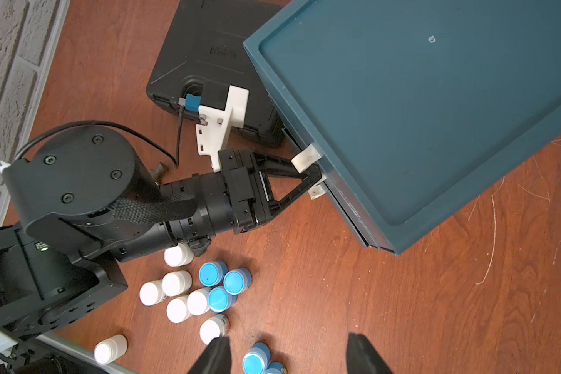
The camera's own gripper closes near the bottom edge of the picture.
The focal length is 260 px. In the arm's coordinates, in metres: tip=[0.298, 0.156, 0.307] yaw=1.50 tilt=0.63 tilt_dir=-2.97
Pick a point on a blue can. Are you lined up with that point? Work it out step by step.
Blue can: at (255, 361)
Going straight down, the gripper lands at: (328, 273)
Error right in the picture ≈ -0.101 m
Error up in the picture ≈ -0.113 m
Picture right, in the arm's axes = (cos(yaw), sin(yaw)) = (cos(1.50), sin(1.50)) = (0.071, 0.997)
Picture up, in the arm's axes = (-sin(yaw), cos(yaw)) = (-0.997, 0.071)
Move = error right × picture right + error up × picture up = -0.101 × (0.071, 0.997) + (-0.113) × (-0.997, 0.071) = (0.105, -0.109) m
Target = tip + move = (0.298, 0.156) + (0.105, -0.109) = (0.403, 0.047) m
Length of the move = √(0.105² + (-0.109)²) = 0.151 m
Lined up (within 0.02 m)? 0.151 ≥ 0.02, so no
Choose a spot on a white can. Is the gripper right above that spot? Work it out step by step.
White can: at (214, 328)
Going straight down, the gripper lands at: (328, 273)
Error right in the picture ≈ -0.165 m
Error up in the picture ≈ -0.076 m
Picture right, in the arm's axes = (cos(yaw), sin(yaw)) = (cos(1.50), sin(1.50)) = (0.071, 0.997)
Picture up, in the arm's axes = (-sin(yaw), cos(yaw)) = (-0.997, 0.071)
Move = error right × picture right + error up × picture up = -0.165 × (0.071, 0.997) + (-0.076) × (-0.997, 0.071) = (0.064, -0.170) m
Target = tip + move = (0.298, 0.156) + (0.064, -0.170) = (0.362, -0.014) m
Length of the move = √(0.064² + (-0.170)²) = 0.182 m
Lined up (within 0.02 m)? 0.182 ≥ 0.02, so no
